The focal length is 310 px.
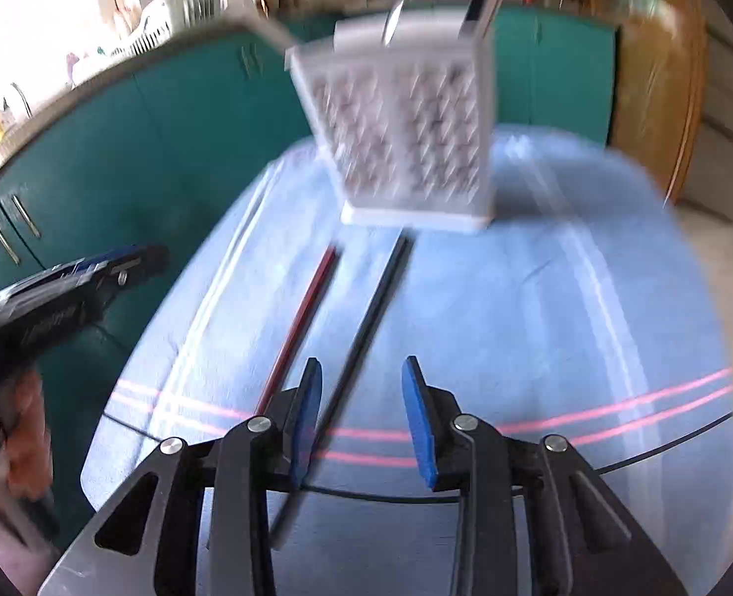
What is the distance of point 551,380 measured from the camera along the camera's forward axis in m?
0.153

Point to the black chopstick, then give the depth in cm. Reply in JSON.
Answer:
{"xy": [369, 315], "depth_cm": 20.9}

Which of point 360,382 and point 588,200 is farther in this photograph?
point 588,200

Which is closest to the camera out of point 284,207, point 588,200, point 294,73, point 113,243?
point 294,73

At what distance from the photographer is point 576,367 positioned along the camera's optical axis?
0.153m

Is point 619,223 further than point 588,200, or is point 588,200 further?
point 588,200

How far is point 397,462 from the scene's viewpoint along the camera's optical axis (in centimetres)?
14.5

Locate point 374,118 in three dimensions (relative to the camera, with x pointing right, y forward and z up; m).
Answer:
(0.006, 0.188, 0.126)

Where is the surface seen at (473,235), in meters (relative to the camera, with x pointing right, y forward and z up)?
(0.088, 0.237, 0.051)

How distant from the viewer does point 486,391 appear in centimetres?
16.0

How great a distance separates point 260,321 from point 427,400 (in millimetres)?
166

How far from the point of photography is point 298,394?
96 mm

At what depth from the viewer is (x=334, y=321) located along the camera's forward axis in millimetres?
212

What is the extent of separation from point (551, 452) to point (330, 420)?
12.9 cm

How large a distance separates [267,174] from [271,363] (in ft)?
0.953

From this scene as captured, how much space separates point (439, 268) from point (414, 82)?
0.441ft

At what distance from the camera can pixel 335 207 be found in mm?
298

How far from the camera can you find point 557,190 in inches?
9.82
